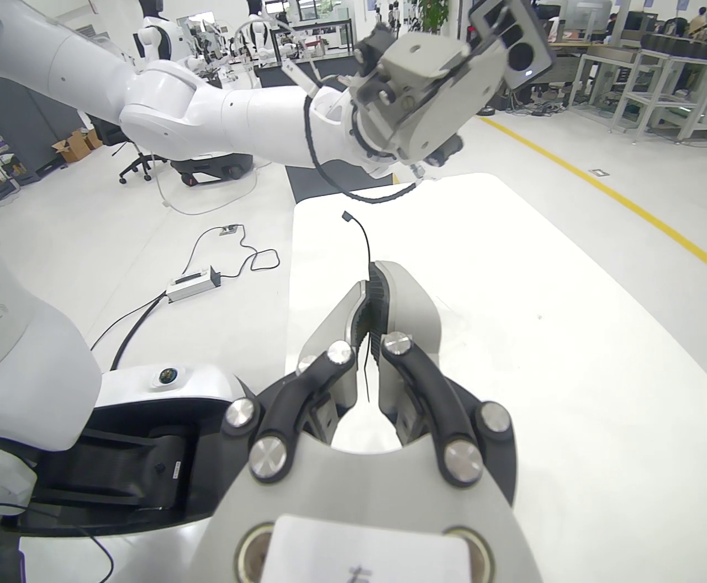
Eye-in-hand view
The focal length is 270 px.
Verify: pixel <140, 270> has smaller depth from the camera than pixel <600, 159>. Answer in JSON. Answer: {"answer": true}
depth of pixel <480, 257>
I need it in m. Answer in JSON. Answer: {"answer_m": 0.53}
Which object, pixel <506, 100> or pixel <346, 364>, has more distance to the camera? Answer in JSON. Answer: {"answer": "pixel <506, 100>"}
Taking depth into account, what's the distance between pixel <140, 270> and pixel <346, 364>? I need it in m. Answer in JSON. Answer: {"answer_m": 2.14}
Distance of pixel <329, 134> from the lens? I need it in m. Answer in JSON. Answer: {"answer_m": 0.26}
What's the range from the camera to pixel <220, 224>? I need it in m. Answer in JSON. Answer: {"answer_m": 2.01}
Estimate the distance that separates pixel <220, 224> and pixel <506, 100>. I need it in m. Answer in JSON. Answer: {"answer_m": 3.98}
